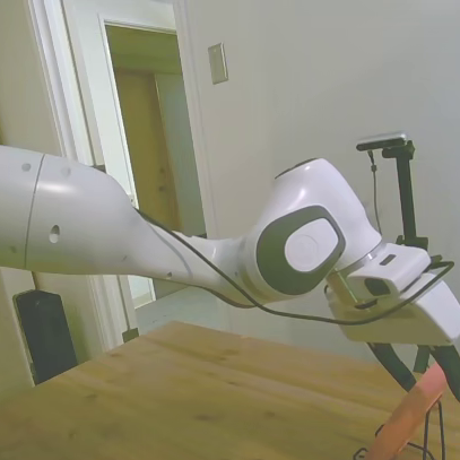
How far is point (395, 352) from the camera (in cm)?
60.6
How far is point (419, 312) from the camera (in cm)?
48.0
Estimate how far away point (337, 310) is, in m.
0.619
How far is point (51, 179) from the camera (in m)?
0.369
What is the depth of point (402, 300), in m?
0.478
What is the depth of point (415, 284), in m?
0.477
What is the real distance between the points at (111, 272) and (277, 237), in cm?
17.4
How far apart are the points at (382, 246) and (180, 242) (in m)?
0.241
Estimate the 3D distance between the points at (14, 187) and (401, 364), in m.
0.517
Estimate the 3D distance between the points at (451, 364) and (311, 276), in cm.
20.8
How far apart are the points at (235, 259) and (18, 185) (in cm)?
23.7
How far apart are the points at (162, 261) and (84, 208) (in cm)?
15.4
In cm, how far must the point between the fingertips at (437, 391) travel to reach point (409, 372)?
4.6
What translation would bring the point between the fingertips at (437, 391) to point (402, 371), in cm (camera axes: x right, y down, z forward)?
-3.4, -1.9, 3.3
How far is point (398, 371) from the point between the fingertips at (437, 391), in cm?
5.4
